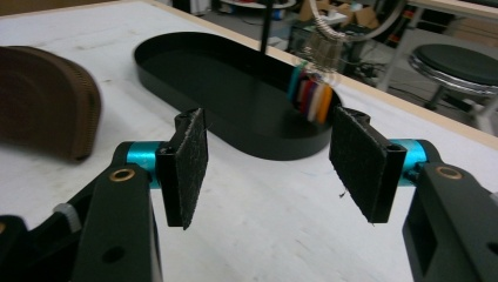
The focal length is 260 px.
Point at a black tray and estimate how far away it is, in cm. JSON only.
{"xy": [201, 71], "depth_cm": 37.5}
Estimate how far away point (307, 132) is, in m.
0.292
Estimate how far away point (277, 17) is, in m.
2.644
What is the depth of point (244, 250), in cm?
18.4
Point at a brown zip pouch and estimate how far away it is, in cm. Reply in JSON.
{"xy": [48, 91], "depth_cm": 22.0}
